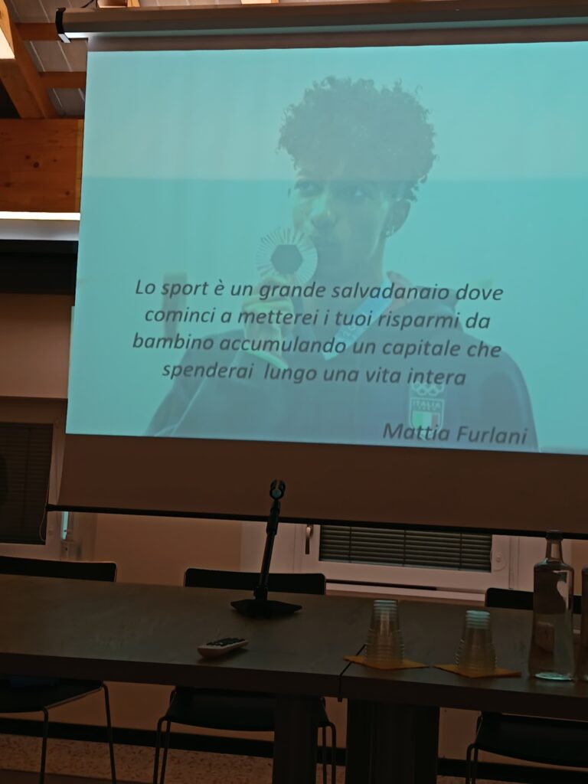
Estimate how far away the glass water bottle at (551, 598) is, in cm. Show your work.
Endpoints: (551, 533), (550, 681)
Physical size ≈ 29.4 cm
Size in the image = √((551 - 550)² + (681 - 533)²) = 148 px
Focal length ≈ 1130 px
Depth = focal length · physical size / size in the image = 1130 · 29.4 / 148 = 224.5 cm
